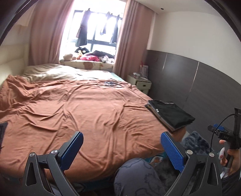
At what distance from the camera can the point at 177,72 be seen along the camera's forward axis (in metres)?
1.356

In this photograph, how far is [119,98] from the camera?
84.1cm

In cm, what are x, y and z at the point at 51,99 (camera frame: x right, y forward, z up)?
(-58.3, 61.5, 4.3)

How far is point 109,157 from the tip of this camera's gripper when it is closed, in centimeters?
27.9

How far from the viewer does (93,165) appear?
0.289 m

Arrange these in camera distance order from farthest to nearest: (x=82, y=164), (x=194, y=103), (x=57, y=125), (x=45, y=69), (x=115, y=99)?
(x=194, y=103)
(x=45, y=69)
(x=115, y=99)
(x=57, y=125)
(x=82, y=164)

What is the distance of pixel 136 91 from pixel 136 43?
130.7cm

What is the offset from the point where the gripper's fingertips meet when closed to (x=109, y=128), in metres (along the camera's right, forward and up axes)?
(-0.061, 0.359, -0.093)

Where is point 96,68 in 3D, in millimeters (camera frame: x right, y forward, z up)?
(-493, 1728, 731)

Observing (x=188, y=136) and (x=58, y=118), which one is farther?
(x=188, y=136)

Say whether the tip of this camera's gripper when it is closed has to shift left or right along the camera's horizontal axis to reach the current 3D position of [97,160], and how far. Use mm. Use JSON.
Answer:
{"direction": "left", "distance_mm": 93}

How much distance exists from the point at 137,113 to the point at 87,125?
361 millimetres

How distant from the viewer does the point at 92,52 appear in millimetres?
1777

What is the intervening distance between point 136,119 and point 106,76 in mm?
1003

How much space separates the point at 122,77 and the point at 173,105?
54.58 inches

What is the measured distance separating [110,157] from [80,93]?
62.0cm

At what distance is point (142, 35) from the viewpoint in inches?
63.43

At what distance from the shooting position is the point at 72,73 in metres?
1.139

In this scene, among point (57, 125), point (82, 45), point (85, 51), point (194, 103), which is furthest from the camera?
point (85, 51)

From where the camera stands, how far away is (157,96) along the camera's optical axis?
1.839 m

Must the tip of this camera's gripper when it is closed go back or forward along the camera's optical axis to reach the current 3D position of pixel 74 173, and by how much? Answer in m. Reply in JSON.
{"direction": "forward", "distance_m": 0.106}

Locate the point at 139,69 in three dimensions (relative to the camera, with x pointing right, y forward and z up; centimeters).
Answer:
(42.4, 197.6, 80.8)

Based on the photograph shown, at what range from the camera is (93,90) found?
85.3 cm

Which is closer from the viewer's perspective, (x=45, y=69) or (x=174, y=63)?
(x=45, y=69)

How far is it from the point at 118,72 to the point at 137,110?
1370 millimetres

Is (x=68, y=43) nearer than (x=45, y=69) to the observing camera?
No

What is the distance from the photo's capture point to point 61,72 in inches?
39.65
